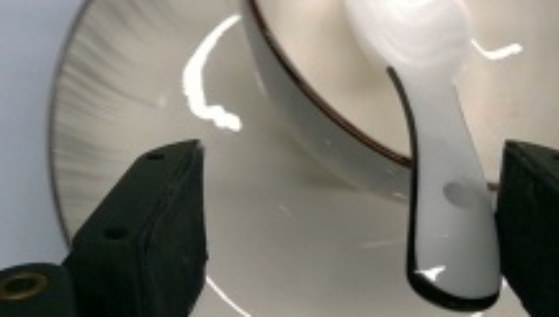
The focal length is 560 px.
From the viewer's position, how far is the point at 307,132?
13.3 cm

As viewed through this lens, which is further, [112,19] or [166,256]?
[112,19]

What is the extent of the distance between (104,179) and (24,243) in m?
0.033

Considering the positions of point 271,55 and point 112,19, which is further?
point 112,19

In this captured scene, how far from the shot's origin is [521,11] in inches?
6.79

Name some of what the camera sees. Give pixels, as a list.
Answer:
- white ceramic spoon (413,16)

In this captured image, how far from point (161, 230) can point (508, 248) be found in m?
0.059

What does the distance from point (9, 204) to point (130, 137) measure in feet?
0.137

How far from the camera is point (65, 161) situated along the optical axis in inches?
6.00

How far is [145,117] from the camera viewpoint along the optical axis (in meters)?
0.178

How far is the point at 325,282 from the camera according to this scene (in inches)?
6.84

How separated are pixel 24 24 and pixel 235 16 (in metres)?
0.069

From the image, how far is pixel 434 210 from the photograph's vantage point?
9.2 centimetres

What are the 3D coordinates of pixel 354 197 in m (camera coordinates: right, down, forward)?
(0.025, 0.013, 0.183)

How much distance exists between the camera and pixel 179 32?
0.186 metres

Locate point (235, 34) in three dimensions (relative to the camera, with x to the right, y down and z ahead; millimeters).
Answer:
(-15, -42, 194)

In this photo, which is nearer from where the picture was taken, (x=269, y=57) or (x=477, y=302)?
(x=477, y=302)

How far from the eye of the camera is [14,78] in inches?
7.31
